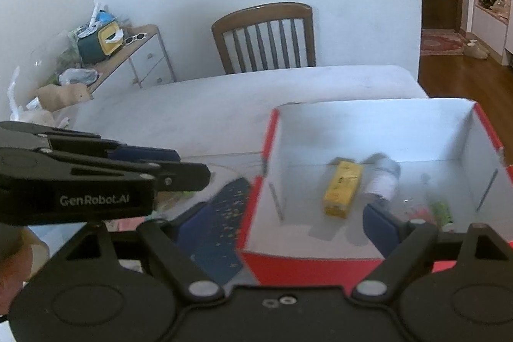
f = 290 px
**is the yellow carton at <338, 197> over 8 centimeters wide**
no

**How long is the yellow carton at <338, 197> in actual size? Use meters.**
0.075 meters

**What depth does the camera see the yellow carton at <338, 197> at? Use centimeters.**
33.6 centimeters

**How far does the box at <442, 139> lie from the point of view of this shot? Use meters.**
0.366 meters

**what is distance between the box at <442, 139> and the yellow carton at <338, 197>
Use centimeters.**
17.8 centimeters

